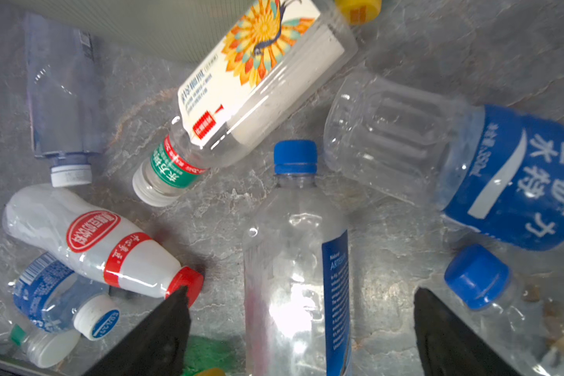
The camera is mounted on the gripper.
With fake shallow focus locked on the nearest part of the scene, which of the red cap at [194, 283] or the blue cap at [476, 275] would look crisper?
the blue cap
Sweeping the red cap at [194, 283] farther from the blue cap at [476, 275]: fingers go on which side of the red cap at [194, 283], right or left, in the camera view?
right
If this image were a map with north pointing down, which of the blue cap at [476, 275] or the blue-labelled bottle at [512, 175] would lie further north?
the blue cap
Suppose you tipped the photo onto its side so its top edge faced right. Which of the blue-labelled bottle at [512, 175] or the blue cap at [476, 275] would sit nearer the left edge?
the blue cap
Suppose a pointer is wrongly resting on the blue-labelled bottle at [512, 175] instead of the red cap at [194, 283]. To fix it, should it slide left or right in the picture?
left
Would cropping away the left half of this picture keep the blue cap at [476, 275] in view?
yes
